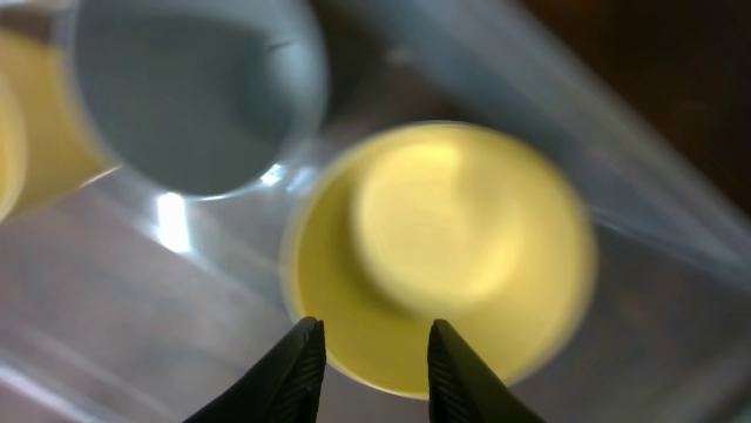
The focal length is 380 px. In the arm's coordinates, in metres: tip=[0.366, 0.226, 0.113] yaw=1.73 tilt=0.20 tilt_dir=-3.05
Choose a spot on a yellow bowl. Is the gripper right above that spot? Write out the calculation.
Yellow bowl: pixel (441, 229)
Going straight down, the gripper lands at: (370, 229)
Error right in the image ≈ 0.036 m
Error up in the image ≈ 0.000 m
Image right, in the arm's axes = (cos(yaw), sin(yaw)) = (cos(1.73), sin(1.73)) = (-0.159, 0.987)
Image up, in the arm's axes = (-sin(yaw), cos(yaw)) = (-0.987, -0.159)
Move = error right × image right + error up × image up = 0.036 × (-0.159, 0.987) + 0.000 × (-0.987, -0.159) = (-0.006, 0.036) m
Goal = tip + move = (0.366, 0.226) + (-0.006, 0.036) = (0.360, 0.262) m
Length of the move = √((-0.006)² + 0.036²) = 0.036 m
Lined up (within 0.02 m)? 0.036 ≥ 0.02, so no
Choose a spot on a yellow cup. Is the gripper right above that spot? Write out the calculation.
Yellow cup: pixel (51, 160)
Going straight down, the gripper lands at: (370, 229)
Error right in the image ≈ -0.120 m
Error up in the image ≈ 0.042 m
Image right, in the arm's axes = (cos(yaw), sin(yaw)) = (cos(1.73), sin(1.73)) = (-0.159, 0.987)
Image up, in the arm's axes = (-sin(yaw), cos(yaw)) = (-0.987, -0.159)
Move = error right × image right + error up × image up = -0.120 × (-0.159, 0.987) + 0.042 × (-0.987, -0.159) = (-0.022, -0.125) m
Goal = tip + move = (0.366, 0.226) + (-0.022, -0.125) = (0.344, 0.101) m
Length of the move = √((-0.022)² + (-0.125)²) = 0.127 m
Lined up (within 0.02 m)? 0.127 ≥ 0.02, so no
